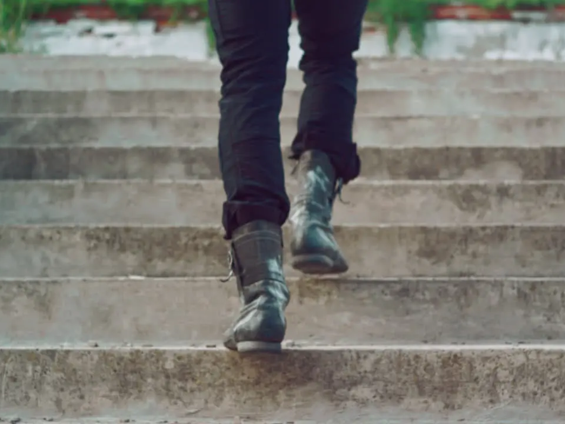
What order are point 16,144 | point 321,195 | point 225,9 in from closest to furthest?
point 225,9, point 321,195, point 16,144

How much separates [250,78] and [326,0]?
32 centimetres

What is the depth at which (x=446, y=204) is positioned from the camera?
2651 millimetres

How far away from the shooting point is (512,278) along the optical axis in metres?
2.12

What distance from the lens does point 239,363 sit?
5.73 ft

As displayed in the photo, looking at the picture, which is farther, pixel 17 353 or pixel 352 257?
pixel 352 257

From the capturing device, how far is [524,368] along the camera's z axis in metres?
1.74

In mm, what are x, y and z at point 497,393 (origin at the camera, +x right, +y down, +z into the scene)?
(367, 309, 1728)

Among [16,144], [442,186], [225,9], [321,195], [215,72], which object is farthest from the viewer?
[215,72]

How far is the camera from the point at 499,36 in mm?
5654

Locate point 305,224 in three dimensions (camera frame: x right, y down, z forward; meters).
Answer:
(0.05, 0.02, 1.98)

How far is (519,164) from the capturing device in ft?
9.67

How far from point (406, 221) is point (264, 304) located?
3.50 ft

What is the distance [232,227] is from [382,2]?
4307mm

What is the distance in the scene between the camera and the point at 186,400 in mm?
1744

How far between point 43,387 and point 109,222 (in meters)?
1.02

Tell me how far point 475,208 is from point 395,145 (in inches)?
21.9

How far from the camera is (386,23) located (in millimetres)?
5802

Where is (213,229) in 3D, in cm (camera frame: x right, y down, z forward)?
(-16, 4, 236)

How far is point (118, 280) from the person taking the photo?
211 cm

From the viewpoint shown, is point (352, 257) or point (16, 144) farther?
point (16, 144)

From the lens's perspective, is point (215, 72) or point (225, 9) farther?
point (215, 72)

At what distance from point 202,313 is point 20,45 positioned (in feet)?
13.3
